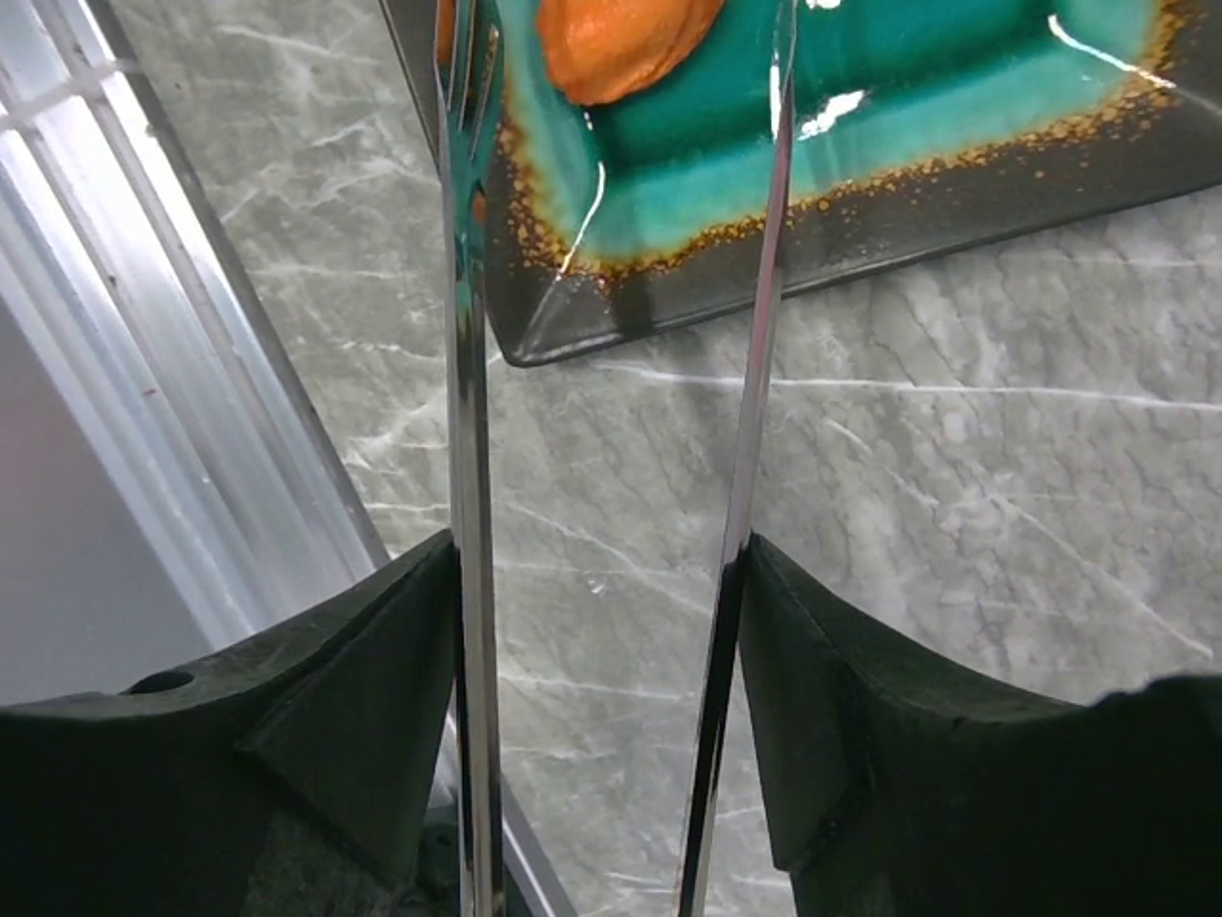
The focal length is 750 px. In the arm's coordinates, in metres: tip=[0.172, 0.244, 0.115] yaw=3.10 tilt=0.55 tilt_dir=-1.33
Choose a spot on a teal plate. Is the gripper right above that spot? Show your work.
Teal plate: pixel (965, 123)
Where the gripper would land: (666, 403)
Error right in the image ≈ 0.079 m
Error up in the image ≈ 0.083 m
Image right, in the arm's axes = (cos(yaw), sin(yaw)) = (cos(3.10), sin(3.10)) = (-0.999, 0.042)
Image up, in the arm's axes = (-sin(yaw), cos(yaw)) = (-0.042, -0.999)
Move = error right * image right + error up * image up = 0.079 * (-0.999, 0.042) + 0.083 * (-0.042, -0.999) = (-0.082, -0.080) m
Goal = tip + move = (0.172, 0.244) + (-0.082, -0.080) = (0.090, 0.164) m
Length of the move = sqrt((-0.082)^2 + (-0.080)^2) = 0.115 m
Lined up (within 0.02 m)? 0.115 >= 0.02, so no
